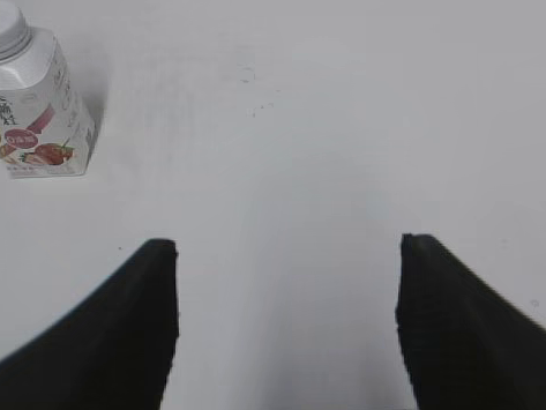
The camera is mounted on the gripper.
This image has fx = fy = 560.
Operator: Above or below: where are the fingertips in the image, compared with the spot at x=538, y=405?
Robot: Above.
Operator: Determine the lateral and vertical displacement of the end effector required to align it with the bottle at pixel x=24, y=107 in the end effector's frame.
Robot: 0.163 m left; 0.045 m down.
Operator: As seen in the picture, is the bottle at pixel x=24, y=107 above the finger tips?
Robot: Yes.
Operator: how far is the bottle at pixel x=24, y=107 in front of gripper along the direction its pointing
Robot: 0.248 m.
